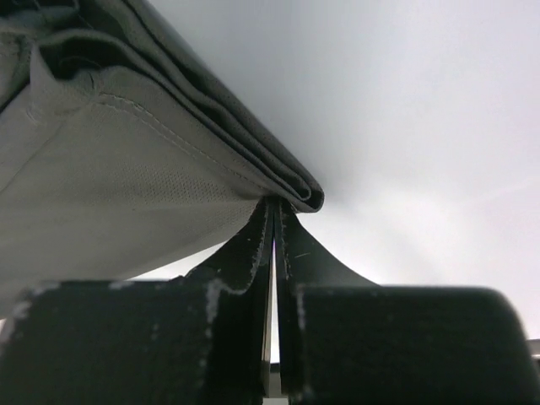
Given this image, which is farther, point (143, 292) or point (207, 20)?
point (207, 20)

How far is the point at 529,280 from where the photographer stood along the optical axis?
0.175 m

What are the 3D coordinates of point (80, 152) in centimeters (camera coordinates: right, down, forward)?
(-8.1, -1.8, 14.1)

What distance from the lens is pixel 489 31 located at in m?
0.103

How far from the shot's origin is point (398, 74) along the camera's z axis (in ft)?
0.377

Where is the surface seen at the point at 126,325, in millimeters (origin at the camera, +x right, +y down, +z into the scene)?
(-13, 12, 30)

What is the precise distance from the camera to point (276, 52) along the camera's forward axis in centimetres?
11.5

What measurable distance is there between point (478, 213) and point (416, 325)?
0.145 meters

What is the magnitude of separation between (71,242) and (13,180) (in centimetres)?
4.8

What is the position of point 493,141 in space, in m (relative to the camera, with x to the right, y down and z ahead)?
(0.087, -0.021, 0.126)

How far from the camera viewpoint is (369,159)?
0.451ft

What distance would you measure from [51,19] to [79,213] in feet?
0.299

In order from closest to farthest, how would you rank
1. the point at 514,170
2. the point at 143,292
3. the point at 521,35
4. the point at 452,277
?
the point at 143,292 < the point at 521,35 < the point at 514,170 < the point at 452,277

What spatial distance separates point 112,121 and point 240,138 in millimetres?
50

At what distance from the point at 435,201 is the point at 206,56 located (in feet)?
0.377

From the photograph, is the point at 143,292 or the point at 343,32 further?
the point at 343,32

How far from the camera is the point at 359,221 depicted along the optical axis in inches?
6.31

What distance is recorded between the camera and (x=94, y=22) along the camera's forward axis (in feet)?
0.368

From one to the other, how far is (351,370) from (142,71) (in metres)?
0.121

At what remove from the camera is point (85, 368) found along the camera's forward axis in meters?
0.028

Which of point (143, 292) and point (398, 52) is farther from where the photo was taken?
point (398, 52)

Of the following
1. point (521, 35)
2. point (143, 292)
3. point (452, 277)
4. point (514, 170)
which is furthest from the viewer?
point (452, 277)

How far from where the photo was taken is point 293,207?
146mm
